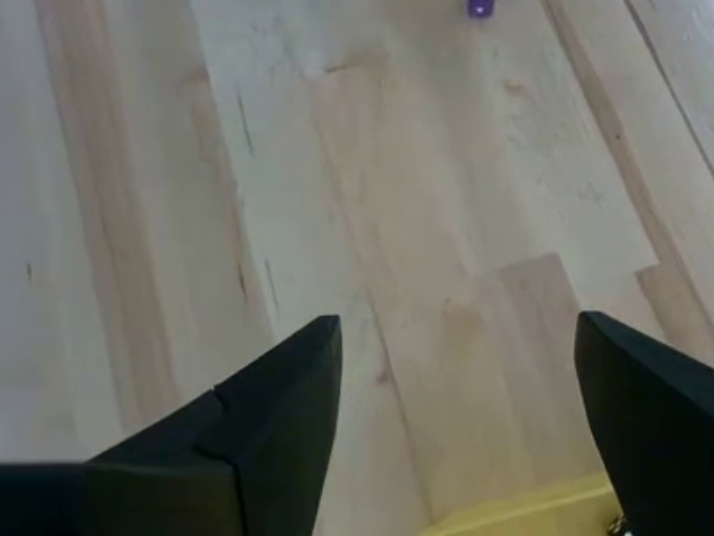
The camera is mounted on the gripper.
Prompt: How far is the spot at (210,168) from me, looking through this camera? Use millimeters. No need to be exact.
Response: 284 millimetres

Prompt: The spot at (427,263) to the spot at (210,168), how far? Use millimeters. No need to be exact.
Response: 114 millimetres

Prompt: Does the spot at (587,408) lie farther from the camera than the spot at (610,277)?
Response: no

Prompt: Guess how far the spot at (427,263) is from the lens. Use millimeters. No need to be exact.
Response: 263 millimetres

Prompt: Next, the distance between the spot at (587,408) and the spot at (307,171). Use millimeters. No need to be exact.
Response: 199 millimetres

Prompt: Q: distance between the spot at (335,510) and the spot at (633,30)? Use millimeters. No need to be exact.
Response: 276 millimetres

Prompt: The spot at (335,510): more than 200 millimetres from the lens or not?
Response: yes

Prompt: Find the distance between the spot at (307,171) and the camera. Use millimeters. No need to be exact.
Response: 279 millimetres

